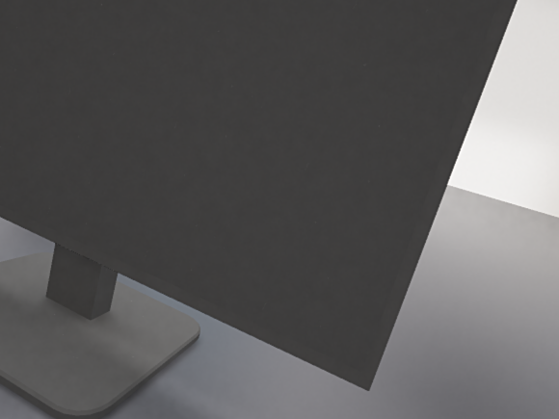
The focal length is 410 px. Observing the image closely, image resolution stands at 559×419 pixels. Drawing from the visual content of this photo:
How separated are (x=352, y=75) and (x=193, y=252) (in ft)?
0.563

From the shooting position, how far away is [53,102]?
34.1cm

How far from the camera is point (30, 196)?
0.362 meters

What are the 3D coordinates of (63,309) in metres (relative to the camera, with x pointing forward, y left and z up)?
(0.373, 0.198, -0.092)

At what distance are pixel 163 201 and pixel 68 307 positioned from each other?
0.154 meters

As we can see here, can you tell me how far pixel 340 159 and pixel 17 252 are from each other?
40.4 cm

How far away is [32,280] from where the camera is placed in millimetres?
403

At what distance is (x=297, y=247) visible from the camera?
0.940 ft

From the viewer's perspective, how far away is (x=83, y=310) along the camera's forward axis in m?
0.371

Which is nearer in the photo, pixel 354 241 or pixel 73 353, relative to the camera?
pixel 354 241

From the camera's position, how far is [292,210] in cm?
28.5

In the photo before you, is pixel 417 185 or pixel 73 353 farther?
pixel 73 353

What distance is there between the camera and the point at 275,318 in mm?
299

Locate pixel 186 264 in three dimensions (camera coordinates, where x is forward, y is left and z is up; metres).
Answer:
(0.317, 0.072, -0.043)

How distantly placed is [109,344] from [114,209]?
115mm

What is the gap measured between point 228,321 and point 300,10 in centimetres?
22.6

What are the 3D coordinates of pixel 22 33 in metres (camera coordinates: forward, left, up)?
(0.343, 0.220, 0.151)

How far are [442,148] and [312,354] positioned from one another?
0.538 ft

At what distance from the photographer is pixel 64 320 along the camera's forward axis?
35.8 cm

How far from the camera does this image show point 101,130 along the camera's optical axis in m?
0.329
